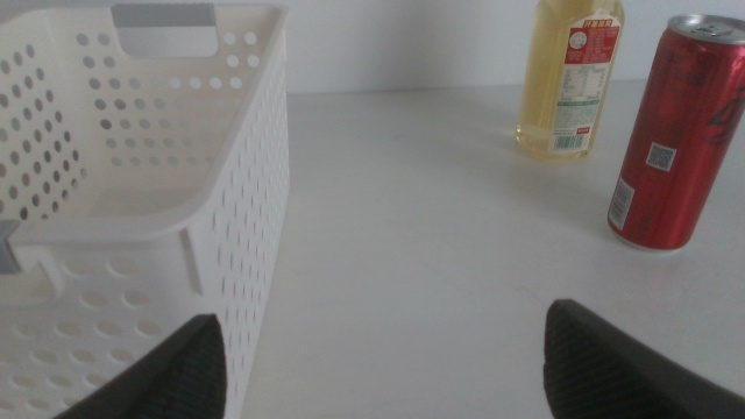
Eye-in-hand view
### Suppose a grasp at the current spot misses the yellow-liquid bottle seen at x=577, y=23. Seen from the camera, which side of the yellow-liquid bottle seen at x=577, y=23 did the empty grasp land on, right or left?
left

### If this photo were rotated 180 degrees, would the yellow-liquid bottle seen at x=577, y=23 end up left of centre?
yes

